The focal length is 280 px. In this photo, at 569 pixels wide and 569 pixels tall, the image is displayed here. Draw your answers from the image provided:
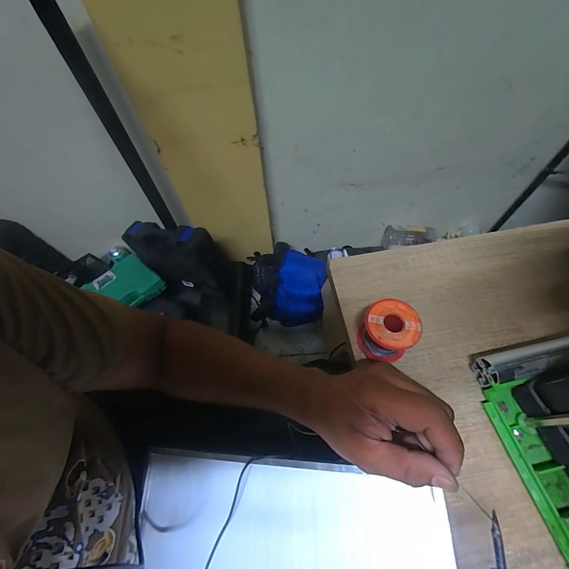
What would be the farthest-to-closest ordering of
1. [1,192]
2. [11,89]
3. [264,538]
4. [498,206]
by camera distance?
[498,206] > [1,192] > [11,89] > [264,538]

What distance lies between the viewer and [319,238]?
44.80 inches

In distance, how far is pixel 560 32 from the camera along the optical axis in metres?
0.581

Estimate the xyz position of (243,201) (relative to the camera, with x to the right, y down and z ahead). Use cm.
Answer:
(-13.0, -26.1, 87.3)

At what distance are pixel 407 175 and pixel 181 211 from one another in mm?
734

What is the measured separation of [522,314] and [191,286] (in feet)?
3.099

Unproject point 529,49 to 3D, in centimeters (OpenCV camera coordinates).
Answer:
(53.5, -51.2, 60.6)

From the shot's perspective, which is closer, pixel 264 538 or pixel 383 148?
pixel 264 538

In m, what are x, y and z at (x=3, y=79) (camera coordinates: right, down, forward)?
(-0.572, -0.417, 0.566)

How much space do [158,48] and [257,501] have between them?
76.0 cm

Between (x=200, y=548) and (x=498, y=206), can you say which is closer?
(x=200, y=548)

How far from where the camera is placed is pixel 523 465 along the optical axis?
9.84 inches

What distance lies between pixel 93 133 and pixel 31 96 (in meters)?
0.117

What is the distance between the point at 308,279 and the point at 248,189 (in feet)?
1.233

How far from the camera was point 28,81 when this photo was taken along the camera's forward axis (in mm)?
565

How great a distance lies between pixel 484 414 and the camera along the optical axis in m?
0.278

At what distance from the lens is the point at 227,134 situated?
701mm

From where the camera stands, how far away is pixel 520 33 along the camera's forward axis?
0.579m

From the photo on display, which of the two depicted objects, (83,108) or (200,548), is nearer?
(200,548)

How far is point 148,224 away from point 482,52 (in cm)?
99.8

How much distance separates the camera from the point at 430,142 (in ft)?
2.602

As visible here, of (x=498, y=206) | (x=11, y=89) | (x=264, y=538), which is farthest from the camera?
(x=498, y=206)

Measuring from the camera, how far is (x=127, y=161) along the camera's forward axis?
72.9cm
